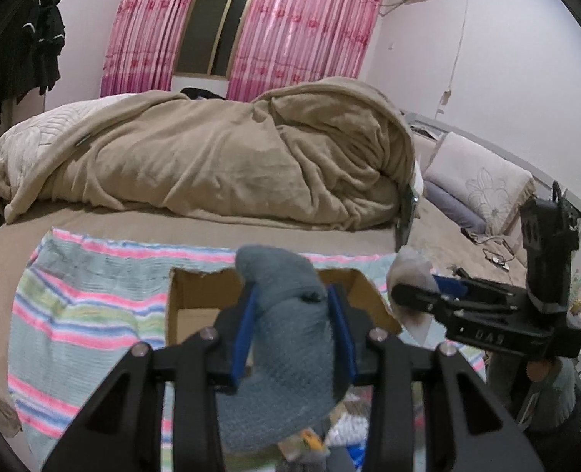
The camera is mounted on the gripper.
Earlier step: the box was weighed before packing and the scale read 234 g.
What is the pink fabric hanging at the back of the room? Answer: A curtain
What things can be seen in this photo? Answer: A bed with a beige blanket, a pink curtain, a pillow, a striped cloth, a cardboard box, a blue-grey soft item and black grippers are in view.
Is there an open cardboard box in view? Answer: Yes, there is an open cardboard box in the middle of the view.
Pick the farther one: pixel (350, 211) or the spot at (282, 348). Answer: Pixel (350, 211) lies farther out.
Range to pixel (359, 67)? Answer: Maybe 238.8 cm.
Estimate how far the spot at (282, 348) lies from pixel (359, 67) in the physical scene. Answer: They're about 331.8 cm apart.
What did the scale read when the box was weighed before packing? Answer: The scale read 234 g.
